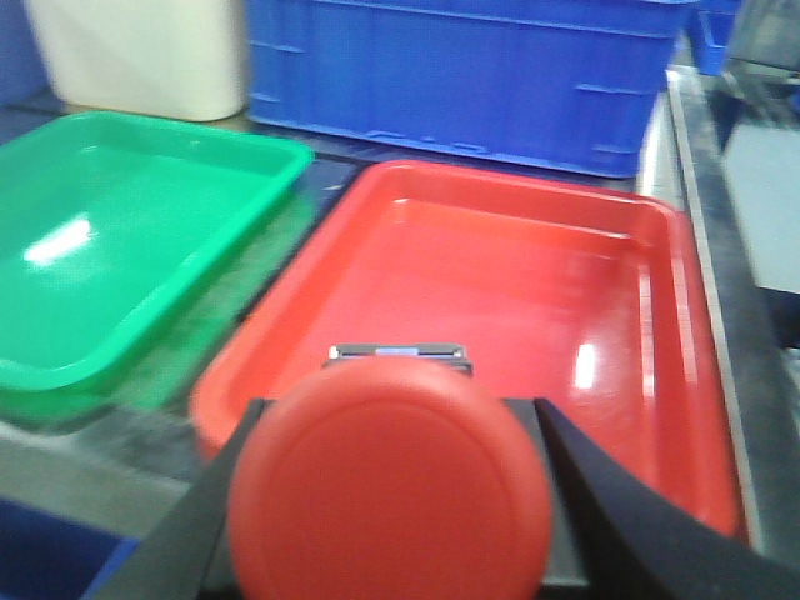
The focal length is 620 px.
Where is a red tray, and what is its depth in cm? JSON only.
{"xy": [568, 288], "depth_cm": 45.2}
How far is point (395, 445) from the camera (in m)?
0.078
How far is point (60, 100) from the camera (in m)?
0.706
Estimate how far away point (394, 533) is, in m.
0.075
